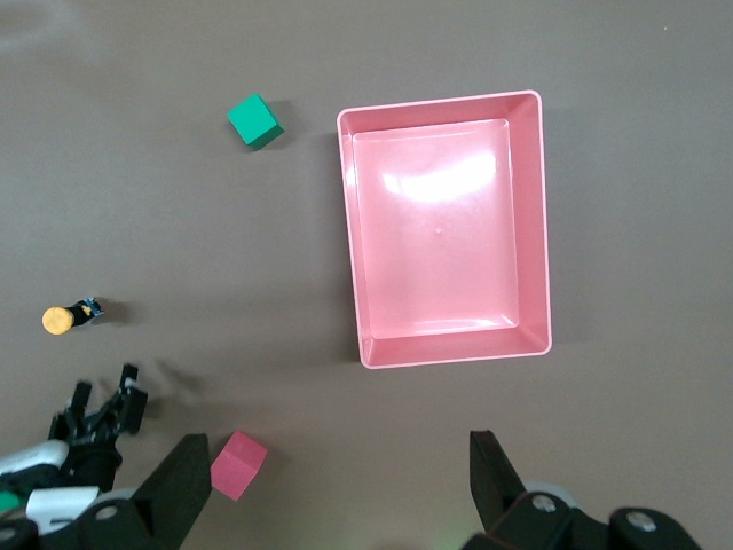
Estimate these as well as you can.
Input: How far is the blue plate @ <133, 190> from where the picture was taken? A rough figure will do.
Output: no blue plate visible
Input: Not the pixel distance, the real one: how far is the spot at <321, 327> from the spot at <665, 314>? A rough figure will do.
Output: 506 mm
Input: Can you tell how far the spot at <320, 465> is from the camera? A rough figure will do.
Output: 695 mm
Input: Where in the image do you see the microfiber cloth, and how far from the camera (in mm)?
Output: not in the image
